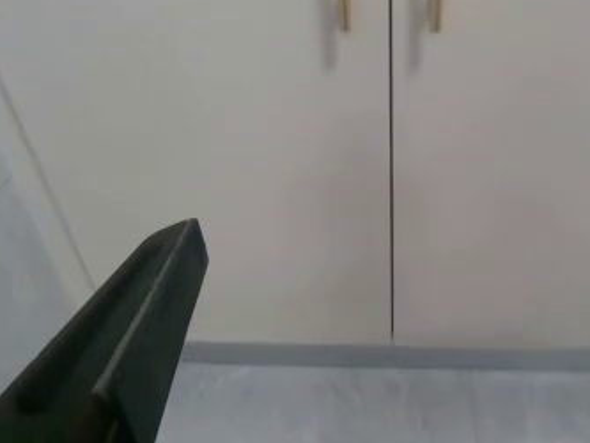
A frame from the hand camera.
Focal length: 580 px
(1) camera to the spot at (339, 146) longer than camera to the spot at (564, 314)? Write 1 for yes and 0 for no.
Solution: 0
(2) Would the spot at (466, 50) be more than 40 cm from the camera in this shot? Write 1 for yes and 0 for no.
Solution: 1
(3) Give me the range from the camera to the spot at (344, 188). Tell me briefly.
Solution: Somewhere near 69.9 cm.
